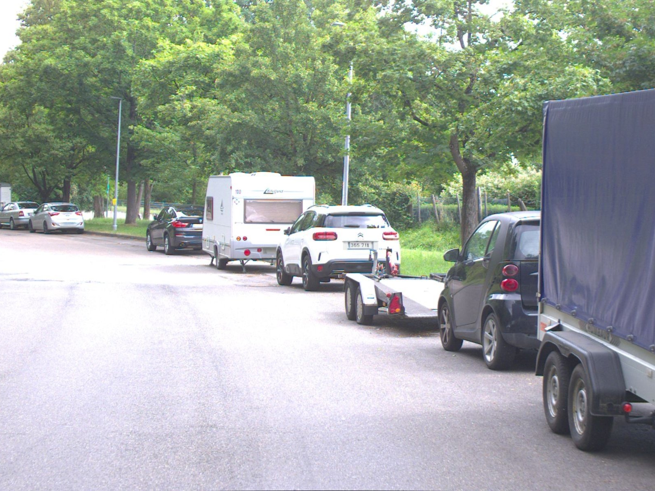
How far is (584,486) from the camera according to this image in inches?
321

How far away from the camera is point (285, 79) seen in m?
43.7

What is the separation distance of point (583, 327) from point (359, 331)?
27.7 ft

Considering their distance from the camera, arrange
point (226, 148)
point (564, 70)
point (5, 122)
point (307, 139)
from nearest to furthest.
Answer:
1. point (564, 70)
2. point (307, 139)
3. point (226, 148)
4. point (5, 122)

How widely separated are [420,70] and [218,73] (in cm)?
2492

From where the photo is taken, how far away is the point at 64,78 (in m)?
66.9

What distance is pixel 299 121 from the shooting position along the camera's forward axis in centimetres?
4495

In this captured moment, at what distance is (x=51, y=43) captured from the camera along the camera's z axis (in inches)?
2679

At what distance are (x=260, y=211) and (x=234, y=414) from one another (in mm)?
24306

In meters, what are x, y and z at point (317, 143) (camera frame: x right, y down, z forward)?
(-0.34, -3.25, 45.20)

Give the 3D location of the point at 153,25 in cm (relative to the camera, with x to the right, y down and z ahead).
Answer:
(-789, -993, 6365)

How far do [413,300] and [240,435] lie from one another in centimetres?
776

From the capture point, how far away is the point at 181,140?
5688 centimetres

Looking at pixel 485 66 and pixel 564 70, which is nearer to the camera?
pixel 564 70

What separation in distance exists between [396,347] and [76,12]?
50961 millimetres

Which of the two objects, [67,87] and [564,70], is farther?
[67,87]

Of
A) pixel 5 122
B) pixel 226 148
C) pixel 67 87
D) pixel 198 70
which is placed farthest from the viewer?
pixel 5 122

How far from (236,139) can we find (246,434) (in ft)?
116

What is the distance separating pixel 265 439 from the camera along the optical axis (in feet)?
31.7

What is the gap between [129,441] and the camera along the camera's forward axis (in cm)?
957

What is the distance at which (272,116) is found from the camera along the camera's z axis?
146 ft

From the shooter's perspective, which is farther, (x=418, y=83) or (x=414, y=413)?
(x=418, y=83)

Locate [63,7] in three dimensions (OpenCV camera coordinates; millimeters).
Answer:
(-14676, -13141, 77771)
